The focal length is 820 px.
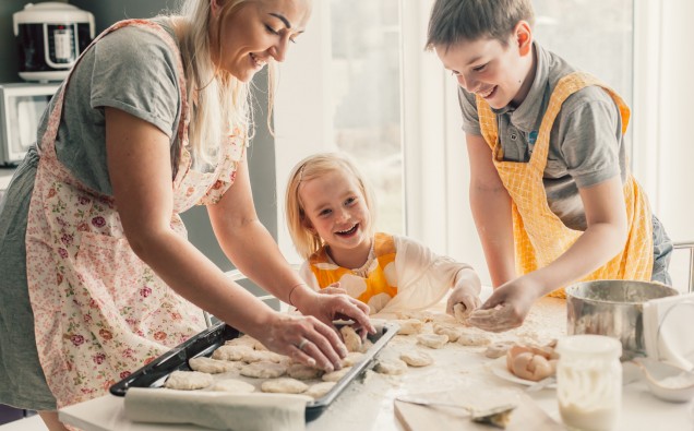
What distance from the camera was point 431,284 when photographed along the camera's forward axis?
1813 mm

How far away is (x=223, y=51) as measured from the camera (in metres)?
1.44

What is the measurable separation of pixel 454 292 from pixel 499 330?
25 cm

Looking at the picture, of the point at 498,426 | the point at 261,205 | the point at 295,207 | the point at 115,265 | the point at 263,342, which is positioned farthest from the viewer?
the point at 261,205

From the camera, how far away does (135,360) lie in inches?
54.1

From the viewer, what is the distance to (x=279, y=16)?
1394 millimetres

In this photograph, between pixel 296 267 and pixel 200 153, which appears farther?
pixel 296 267

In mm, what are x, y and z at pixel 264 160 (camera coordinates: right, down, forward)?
(-290, -192, 2895)

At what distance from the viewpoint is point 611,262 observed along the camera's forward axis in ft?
5.71

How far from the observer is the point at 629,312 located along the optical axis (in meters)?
1.13

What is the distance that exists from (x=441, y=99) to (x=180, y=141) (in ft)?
5.90

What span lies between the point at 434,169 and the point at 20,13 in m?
1.64

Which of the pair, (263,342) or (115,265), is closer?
(263,342)

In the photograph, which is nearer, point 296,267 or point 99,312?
point 99,312

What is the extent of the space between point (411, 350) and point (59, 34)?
2180 mm

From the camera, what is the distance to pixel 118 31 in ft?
4.37

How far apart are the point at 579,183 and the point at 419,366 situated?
1.64ft

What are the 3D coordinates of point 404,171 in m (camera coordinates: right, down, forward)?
(0.22, -0.17, 3.18)

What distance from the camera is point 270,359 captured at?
4.24 ft

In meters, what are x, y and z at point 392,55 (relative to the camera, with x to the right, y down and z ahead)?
(0.17, -0.61, 3.14)

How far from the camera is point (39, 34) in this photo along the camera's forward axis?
300 cm

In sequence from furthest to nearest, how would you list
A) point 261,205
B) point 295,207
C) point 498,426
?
1. point 261,205
2. point 295,207
3. point 498,426

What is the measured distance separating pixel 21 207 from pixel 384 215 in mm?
1921
